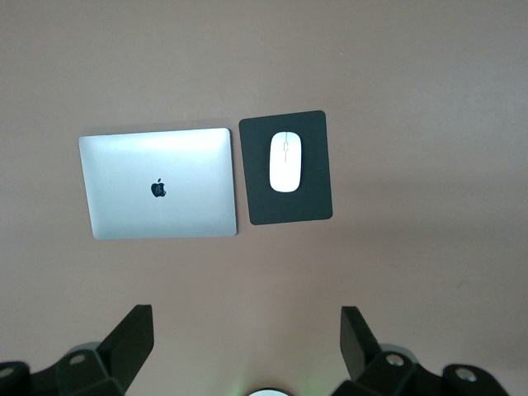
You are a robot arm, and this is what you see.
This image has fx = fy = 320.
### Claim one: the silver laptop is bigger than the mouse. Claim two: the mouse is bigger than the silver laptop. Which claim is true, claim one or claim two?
claim one

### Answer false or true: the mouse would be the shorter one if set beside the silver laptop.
true

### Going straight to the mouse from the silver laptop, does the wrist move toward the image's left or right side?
right

